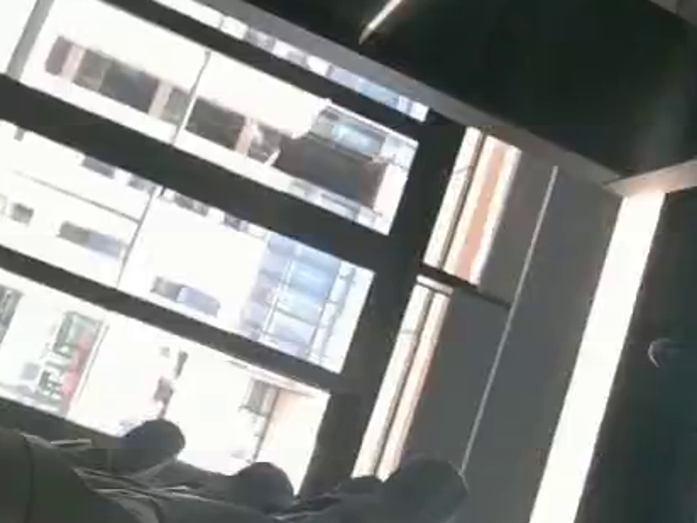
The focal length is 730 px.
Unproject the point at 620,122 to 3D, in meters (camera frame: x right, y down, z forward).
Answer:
(0.201, -0.103, 0.577)

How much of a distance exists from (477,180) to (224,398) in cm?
128.6

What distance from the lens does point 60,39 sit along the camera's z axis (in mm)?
2601

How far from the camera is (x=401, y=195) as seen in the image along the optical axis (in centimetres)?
281.2

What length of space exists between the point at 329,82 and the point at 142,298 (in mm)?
1068

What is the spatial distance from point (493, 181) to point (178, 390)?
1447 millimetres

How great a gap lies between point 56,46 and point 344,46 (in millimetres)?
2408

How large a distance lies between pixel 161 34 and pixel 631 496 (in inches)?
88.22

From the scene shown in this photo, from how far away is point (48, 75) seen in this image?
8.474 feet

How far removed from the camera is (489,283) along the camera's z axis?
2.884 meters

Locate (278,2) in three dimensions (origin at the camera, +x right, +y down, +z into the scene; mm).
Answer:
(-51, -182, 520)

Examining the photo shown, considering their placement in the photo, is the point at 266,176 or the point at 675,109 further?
the point at 266,176

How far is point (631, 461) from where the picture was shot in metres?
2.338

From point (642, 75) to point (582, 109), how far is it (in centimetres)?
5.5

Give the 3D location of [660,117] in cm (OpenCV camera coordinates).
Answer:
(22.7, -10.5, 57.0)

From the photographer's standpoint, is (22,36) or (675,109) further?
(22,36)

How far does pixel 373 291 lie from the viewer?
9.040 feet

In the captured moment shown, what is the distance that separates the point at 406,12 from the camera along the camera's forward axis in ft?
1.758

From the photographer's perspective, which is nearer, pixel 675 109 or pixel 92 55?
pixel 675 109

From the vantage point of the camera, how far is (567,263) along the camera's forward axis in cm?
277.8

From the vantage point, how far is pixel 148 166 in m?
2.626
